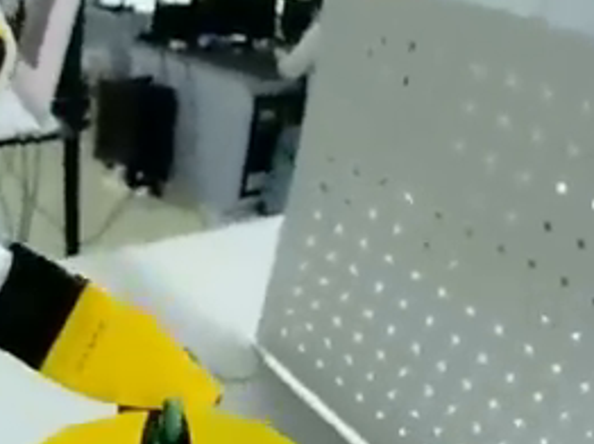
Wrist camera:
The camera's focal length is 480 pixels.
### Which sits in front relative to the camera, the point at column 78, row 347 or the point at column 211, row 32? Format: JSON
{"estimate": "point at column 78, row 347"}

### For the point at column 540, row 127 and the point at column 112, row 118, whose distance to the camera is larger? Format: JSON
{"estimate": "point at column 112, row 118"}

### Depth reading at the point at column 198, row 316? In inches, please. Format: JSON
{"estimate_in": 21.0}

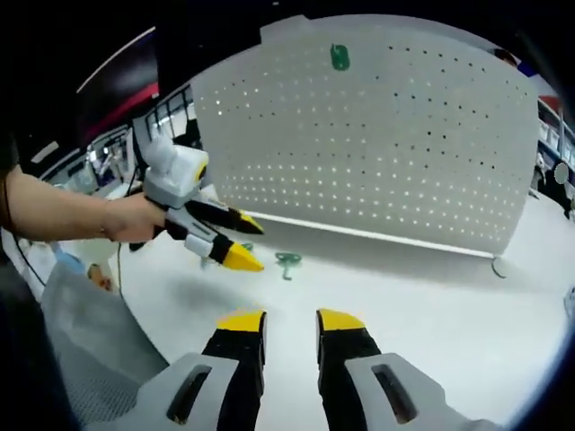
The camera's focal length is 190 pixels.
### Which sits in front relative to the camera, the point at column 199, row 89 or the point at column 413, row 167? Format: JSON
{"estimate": "point at column 413, row 167"}

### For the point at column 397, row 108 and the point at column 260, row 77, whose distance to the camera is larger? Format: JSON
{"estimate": "point at column 260, row 77"}

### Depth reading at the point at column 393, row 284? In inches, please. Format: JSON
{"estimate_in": 9.7}

